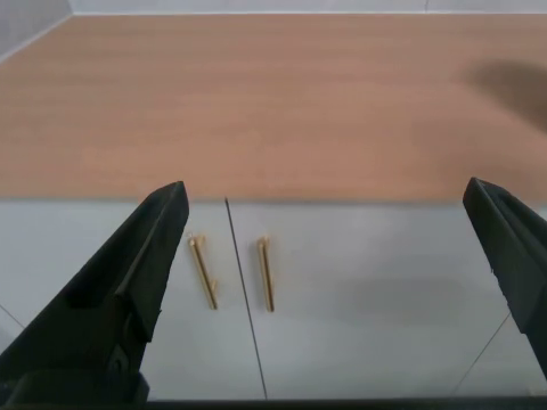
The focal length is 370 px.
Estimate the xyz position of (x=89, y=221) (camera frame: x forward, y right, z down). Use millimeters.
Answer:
(457, -219, 20)

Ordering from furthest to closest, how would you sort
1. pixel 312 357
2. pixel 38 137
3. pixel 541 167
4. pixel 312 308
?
pixel 312 357
pixel 312 308
pixel 38 137
pixel 541 167

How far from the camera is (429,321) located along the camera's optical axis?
1.969ft

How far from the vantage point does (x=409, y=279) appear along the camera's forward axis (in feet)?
1.654

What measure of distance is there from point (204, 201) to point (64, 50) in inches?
20.12

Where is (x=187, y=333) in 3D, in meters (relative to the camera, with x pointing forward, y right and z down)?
(0.693, -0.158, 0.238)

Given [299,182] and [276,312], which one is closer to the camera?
[299,182]

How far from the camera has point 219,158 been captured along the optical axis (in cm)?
42.2

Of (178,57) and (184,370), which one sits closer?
(178,57)

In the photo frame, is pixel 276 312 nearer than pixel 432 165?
No

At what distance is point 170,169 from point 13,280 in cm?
37.1

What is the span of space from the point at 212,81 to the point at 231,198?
267 millimetres

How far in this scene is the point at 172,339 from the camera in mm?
726

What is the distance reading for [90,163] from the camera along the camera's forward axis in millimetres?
430

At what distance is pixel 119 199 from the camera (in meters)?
0.418

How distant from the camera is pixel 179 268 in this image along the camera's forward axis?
52.2cm

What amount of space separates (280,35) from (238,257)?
471 mm

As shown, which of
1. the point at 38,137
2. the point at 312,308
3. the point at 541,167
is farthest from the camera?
the point at 312,308

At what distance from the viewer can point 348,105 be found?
50.3 centimetres

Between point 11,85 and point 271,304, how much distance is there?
1.716ft

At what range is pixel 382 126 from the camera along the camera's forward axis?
0.459 m

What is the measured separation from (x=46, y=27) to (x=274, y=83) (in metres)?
0.539

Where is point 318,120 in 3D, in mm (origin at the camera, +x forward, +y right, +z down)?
(477, 59, -110)
